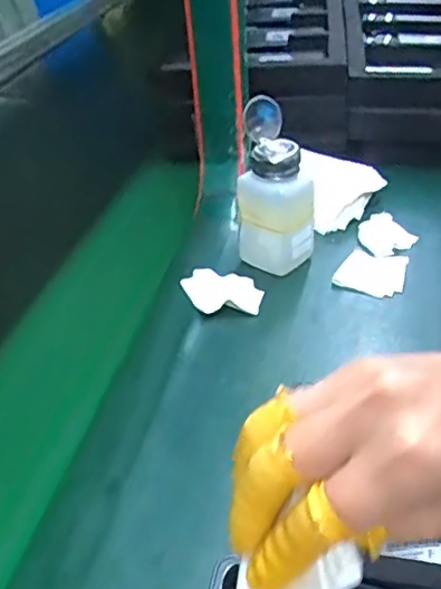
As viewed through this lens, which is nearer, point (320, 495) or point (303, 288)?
point (320, 495)

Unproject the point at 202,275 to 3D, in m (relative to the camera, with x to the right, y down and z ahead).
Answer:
(-0.014, -0.014, 0.549)

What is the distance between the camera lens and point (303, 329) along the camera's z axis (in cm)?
50.2

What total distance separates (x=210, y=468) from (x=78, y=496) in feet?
0.264

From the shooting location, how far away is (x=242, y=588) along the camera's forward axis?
234mm

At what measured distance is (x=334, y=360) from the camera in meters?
0.469

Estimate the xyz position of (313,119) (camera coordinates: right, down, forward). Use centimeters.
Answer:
(10.6, -19.1, 72.8)

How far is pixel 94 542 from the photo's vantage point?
34.9cm

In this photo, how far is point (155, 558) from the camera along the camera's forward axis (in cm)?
33.7

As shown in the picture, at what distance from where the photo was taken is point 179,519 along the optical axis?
0.355 meters

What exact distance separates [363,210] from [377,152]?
11.5 cm

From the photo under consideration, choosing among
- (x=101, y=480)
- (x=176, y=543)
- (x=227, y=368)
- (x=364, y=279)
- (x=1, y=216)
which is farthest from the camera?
(x=1, y=216)

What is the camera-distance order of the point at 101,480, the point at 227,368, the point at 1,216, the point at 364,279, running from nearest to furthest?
1. the point at 101,480
2. the point at 227,368
3. the point at 364,279
4. the point at 1,216

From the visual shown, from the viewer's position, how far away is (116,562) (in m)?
0.337

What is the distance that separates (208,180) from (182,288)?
6.05 inches

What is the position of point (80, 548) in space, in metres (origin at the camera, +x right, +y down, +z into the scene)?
(-0.079, 0.144, 0.347)

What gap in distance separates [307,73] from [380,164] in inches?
4.84

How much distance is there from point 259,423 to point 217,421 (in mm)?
195

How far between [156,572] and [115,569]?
23 mm

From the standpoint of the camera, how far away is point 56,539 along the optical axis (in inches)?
13.92

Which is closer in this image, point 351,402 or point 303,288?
point 351,402

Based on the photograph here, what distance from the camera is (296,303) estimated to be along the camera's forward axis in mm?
527

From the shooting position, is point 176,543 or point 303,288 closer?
point 176,543
